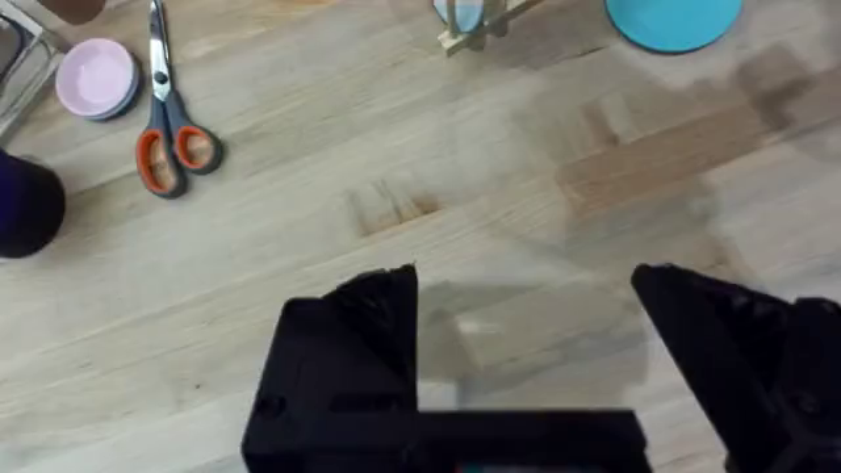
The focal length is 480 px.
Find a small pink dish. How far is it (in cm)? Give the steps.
Position in the image: (96, 76)
Endpoints: (55, 79), (139, 79)
Size in pixels = 139 - 55 = 84 px
True size ≈ 8.5 cm
Distance = focal length × true size / size in pixels = 480 × 8.5 / 84 = 48.6 cm
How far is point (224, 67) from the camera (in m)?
0.47
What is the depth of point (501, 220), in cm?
41.1
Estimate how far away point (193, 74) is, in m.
0.47
